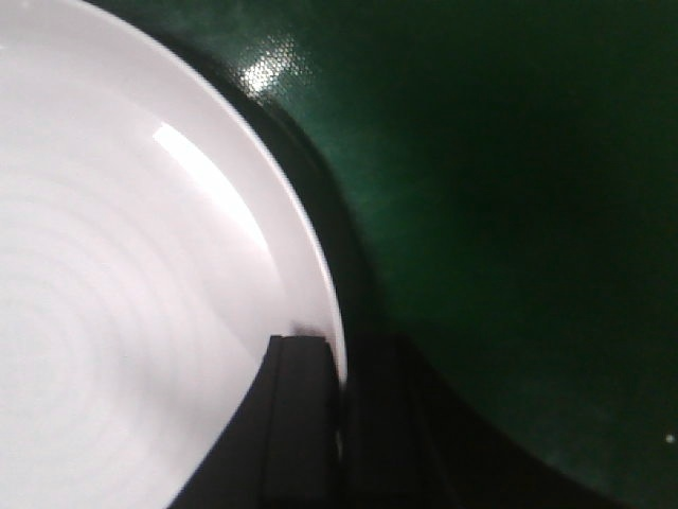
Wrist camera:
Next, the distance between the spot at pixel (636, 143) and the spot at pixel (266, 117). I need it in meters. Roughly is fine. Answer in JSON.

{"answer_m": 0.09}

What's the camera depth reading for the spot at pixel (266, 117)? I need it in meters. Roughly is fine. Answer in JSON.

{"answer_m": 0.13}

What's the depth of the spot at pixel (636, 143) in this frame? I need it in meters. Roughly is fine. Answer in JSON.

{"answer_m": 0.12}

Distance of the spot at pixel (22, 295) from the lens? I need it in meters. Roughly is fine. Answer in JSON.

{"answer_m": 0.14}

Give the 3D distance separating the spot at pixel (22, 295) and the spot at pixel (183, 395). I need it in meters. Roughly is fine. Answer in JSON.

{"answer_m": 0.05}

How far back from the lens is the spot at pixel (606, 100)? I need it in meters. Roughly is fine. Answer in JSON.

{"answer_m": 0.12}

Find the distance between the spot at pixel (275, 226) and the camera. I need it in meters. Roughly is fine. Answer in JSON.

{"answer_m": 0.12}

